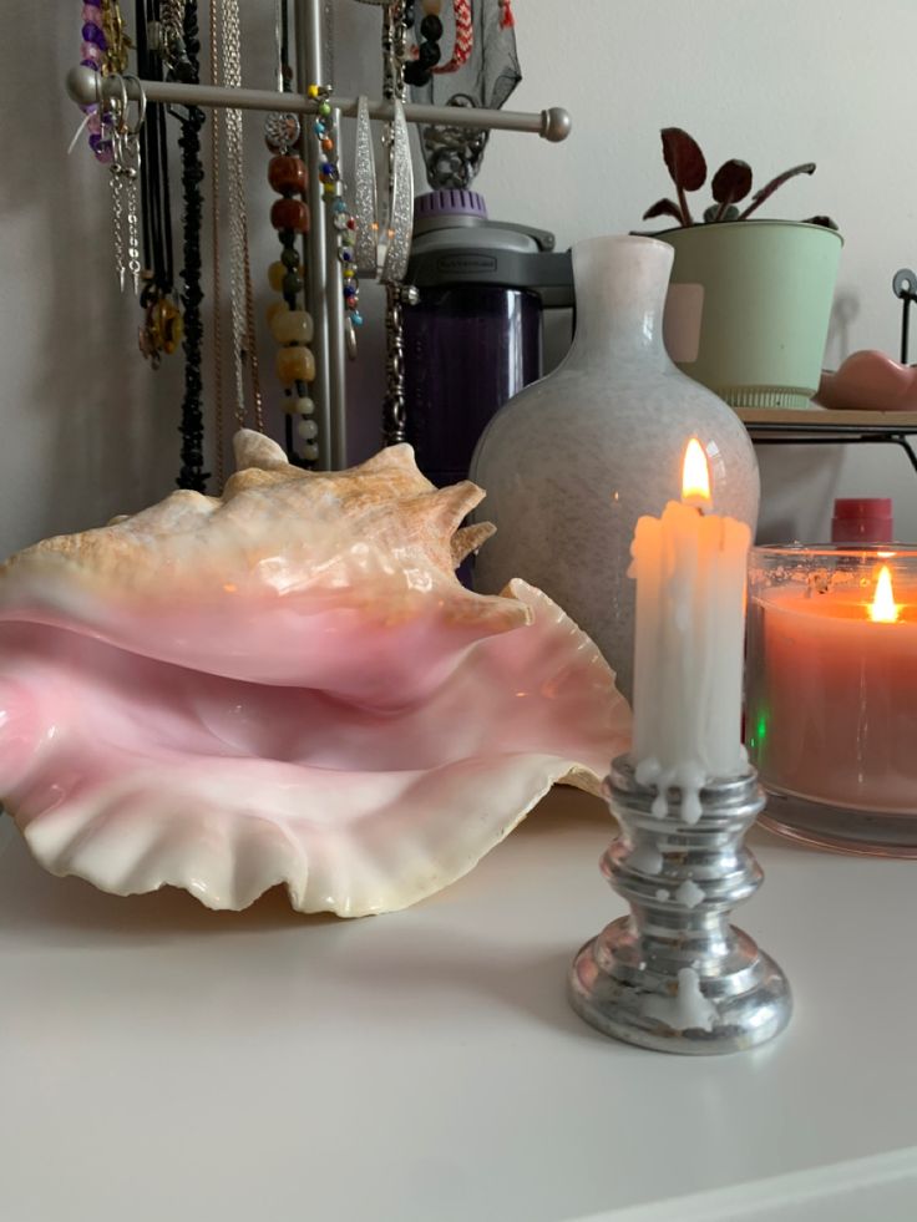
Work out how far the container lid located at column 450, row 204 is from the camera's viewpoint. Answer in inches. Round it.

Its depth is about 28 inches.

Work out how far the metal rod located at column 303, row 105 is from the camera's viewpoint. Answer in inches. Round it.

Its depth is about 25 inches.

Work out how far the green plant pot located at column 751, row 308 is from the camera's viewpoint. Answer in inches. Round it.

Its depth is about 28 inches.

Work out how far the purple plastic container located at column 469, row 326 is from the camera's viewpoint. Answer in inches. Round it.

Its depth is about 29 inches.

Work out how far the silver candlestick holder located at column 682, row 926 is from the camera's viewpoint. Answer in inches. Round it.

Its depth is about 17 inches.

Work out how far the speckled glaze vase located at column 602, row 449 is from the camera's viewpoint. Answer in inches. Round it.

Its depth is about 23 inches.

